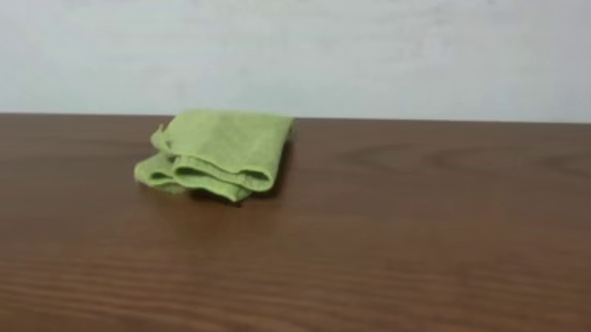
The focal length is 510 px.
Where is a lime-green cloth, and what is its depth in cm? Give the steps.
Location: (220, 147)
Edges: (152, 142), (278, 161)
Span in pixels = sqrt((278 - 152)^2 + (161 - 142)^2) = 127 px
True span: about 12.8 cm
Distance = focal length * true span / span in pixels = 510 * 12.8 / 127 = 51.4 cm
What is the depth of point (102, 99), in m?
0.70
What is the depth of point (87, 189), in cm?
50.6
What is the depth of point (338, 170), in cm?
51.5
